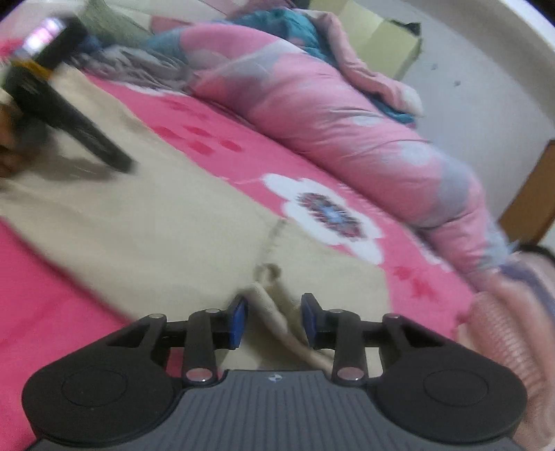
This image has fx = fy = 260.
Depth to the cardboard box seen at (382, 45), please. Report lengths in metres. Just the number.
1.555

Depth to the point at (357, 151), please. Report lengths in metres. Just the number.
0.568

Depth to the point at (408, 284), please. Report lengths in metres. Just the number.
0.406

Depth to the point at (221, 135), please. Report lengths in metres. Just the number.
0.492

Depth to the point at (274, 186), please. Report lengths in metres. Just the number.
0.417

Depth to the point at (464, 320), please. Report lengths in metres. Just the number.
0.413

